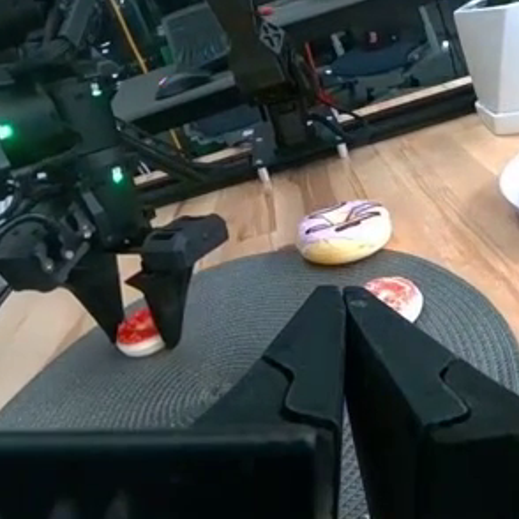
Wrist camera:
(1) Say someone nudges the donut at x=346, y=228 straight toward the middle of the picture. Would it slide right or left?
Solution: left
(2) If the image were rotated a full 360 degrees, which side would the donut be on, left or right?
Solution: right
